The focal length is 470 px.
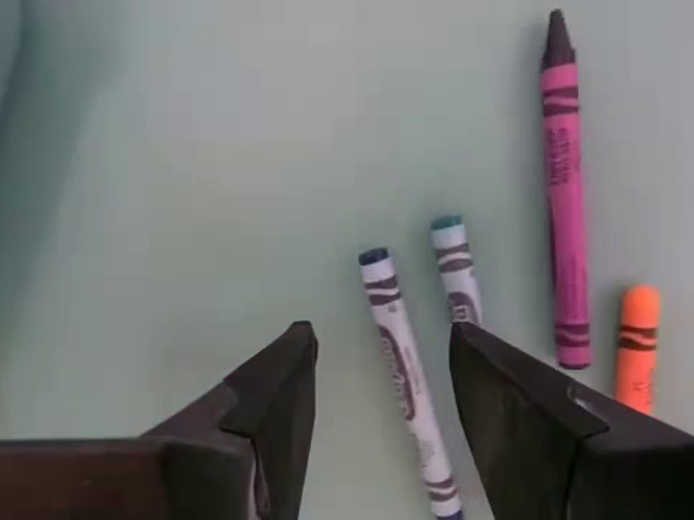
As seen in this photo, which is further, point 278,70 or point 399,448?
point 399,448

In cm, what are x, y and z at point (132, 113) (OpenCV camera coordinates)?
(-5.8, -3.9, 12.5)

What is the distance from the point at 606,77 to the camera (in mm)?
131

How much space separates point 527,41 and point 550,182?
0.039 metres

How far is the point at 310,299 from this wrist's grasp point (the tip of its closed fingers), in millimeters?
36

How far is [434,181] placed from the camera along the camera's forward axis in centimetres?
13.4

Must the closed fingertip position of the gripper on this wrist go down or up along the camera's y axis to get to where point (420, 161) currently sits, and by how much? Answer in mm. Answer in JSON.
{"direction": "up", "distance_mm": 48}

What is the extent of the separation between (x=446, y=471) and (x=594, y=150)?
0.107 m

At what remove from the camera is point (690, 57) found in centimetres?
13.1

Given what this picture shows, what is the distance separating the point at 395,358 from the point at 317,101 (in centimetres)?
7.5

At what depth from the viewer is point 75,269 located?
0.132 m

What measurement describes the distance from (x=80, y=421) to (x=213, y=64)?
113 millimetres

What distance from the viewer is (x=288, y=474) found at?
0.251 ft

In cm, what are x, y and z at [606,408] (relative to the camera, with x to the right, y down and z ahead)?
(3.7, 2.1, 6.6)

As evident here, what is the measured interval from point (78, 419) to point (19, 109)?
91 millimetres

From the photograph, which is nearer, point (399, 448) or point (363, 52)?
point (363, 52)

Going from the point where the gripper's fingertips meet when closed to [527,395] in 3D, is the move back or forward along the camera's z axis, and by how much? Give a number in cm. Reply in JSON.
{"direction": "back", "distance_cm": 3.9}

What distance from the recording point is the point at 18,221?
12.8 cm

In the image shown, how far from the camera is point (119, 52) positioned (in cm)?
12.1

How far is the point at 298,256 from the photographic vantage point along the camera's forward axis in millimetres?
136

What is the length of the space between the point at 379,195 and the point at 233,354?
0.064 metres

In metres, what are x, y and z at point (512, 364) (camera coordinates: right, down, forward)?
(0.029, 0.018, 0.081)

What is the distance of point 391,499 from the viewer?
0.155m

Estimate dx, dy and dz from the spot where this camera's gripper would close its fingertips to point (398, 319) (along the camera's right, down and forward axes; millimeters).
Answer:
(6, -3, 24)
